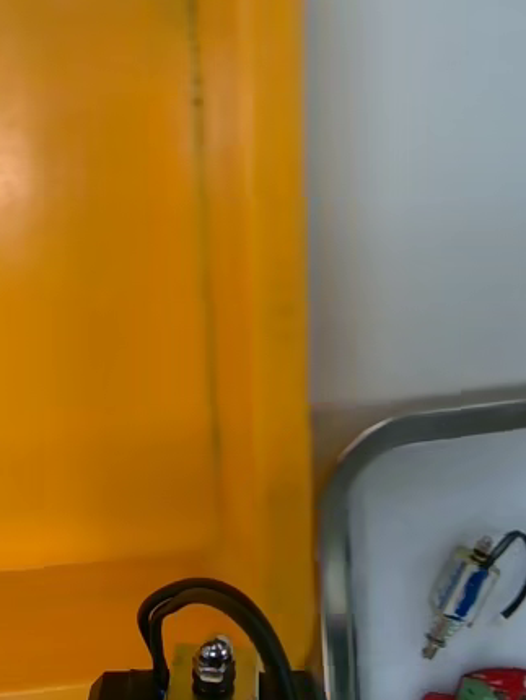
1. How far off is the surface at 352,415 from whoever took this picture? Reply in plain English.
The distance between the lens and the surface at 352,415 is 261 mm.
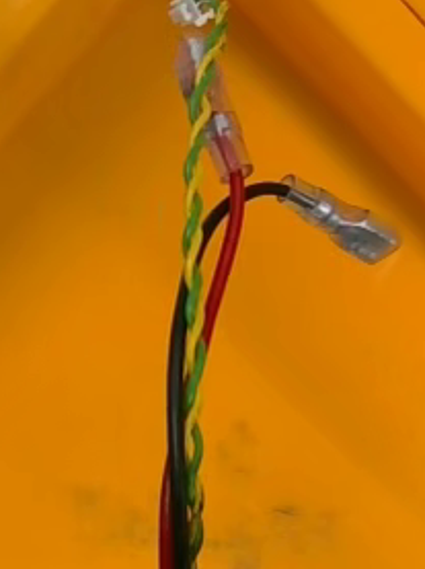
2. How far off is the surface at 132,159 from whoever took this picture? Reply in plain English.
The distance between the lens and the surface at 132,159 is 267 mm.
